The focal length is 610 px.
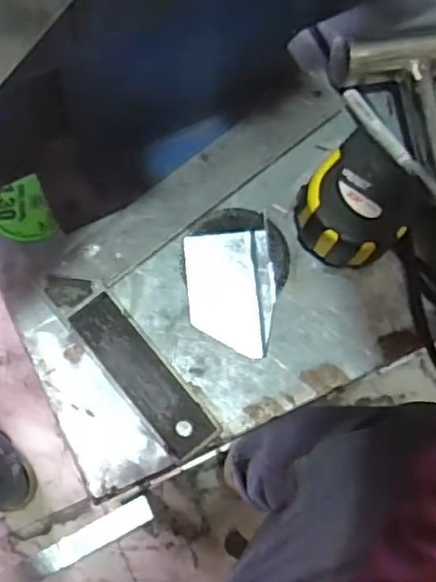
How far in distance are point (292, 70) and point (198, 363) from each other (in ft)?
0.866

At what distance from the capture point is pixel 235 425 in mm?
466

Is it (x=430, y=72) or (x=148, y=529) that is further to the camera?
(x=148, y=529)

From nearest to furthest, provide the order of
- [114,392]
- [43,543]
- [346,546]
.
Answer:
[346,546], [114,392], [43,543]

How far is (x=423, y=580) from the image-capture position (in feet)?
0.950

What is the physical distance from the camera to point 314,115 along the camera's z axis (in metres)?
0.554

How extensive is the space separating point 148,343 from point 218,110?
20.6cm

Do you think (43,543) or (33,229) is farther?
(43,543)

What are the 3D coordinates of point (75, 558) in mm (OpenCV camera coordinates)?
(-222, 416, 889)

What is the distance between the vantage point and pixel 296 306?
1.655ft

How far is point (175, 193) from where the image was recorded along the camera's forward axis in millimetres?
517

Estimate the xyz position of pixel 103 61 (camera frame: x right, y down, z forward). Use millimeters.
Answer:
(-72, -138, 393)

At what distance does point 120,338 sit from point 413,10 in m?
0.401

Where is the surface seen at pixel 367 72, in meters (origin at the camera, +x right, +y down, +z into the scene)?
(0.116, -0.171, 0.540)

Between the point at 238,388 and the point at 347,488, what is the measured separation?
0.369ft

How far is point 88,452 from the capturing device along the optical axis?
45.0 cm

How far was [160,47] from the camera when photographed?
413 millimetres

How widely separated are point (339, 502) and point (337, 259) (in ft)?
0.621

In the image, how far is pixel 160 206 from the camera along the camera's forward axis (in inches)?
20.09

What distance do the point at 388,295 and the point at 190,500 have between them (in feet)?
1.854

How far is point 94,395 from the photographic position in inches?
18.21

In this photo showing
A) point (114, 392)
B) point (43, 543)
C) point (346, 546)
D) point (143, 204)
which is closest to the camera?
point (346, 546)

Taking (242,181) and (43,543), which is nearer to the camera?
(242,181)
